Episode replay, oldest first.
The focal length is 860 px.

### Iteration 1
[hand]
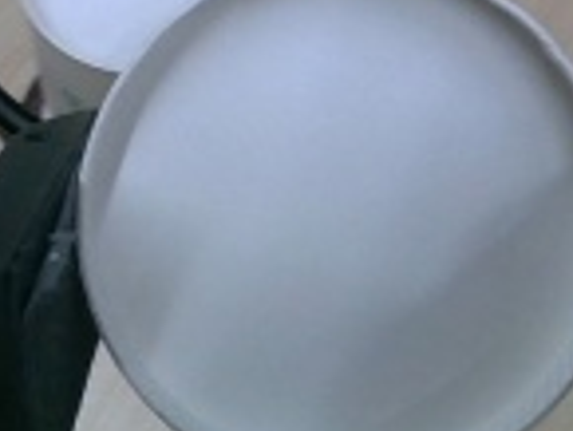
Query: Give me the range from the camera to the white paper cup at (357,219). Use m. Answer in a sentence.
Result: It's roughly 0.087 metres from the lens.
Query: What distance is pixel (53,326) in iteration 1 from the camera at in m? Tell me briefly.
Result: Around 0.079 metres.
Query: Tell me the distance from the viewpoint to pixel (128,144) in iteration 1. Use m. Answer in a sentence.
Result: I'd say 0.085 metres.

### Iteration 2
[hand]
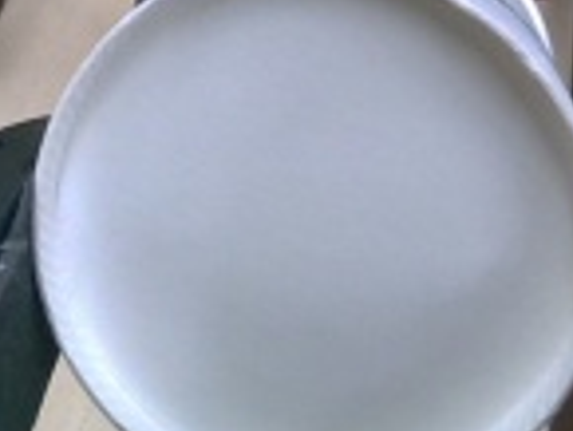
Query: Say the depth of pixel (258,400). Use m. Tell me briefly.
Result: 0.085 metres or so.

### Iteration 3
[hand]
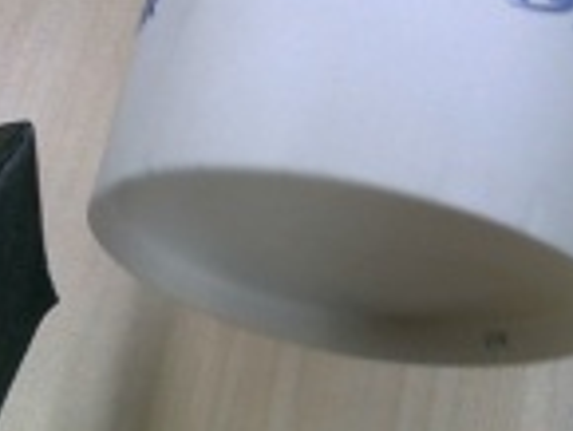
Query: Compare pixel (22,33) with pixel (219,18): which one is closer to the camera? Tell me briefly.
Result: Pixel (219,18), it seems.

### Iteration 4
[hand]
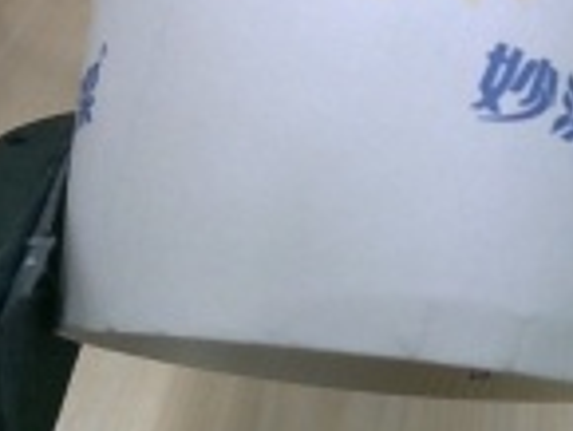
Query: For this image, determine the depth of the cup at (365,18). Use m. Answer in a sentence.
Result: The camera is 0.059 metres from the cup at (365,18).
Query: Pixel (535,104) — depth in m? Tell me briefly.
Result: Somewhere near 0.062 metres.
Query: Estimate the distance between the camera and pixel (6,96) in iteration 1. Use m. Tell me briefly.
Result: 0.171 metres.
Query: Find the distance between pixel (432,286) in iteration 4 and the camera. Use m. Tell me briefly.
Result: 0.060 metres, roughly.
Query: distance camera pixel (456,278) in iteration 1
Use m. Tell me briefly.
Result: Somewhere near 0.088 metres.
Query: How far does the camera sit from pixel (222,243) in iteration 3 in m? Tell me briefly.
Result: Around 0.088 metres.
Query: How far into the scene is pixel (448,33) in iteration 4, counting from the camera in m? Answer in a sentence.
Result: The camera is 0.060 metres from pixel (448,33) in iteration 4.
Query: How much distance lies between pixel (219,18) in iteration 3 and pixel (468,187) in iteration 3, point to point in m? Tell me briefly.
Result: roughly 0.026 metres
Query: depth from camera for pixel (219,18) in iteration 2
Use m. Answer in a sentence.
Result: The camera is 0.078 metres from pixel (219,18) in iteration 2.
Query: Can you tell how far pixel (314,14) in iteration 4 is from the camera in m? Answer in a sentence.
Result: I'd say 0.060 metres.
